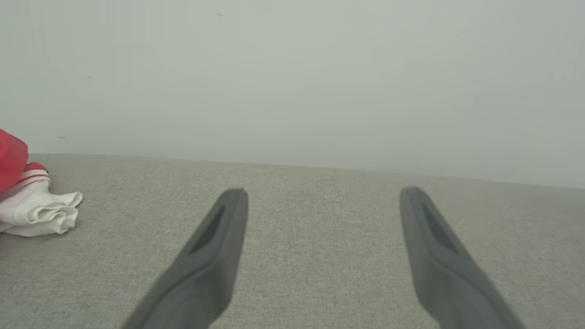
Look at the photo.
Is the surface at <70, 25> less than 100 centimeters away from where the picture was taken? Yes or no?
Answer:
yes
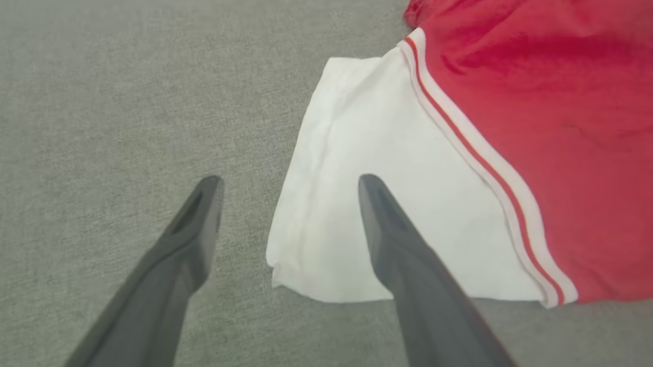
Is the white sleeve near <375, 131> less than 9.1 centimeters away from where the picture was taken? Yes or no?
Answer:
no
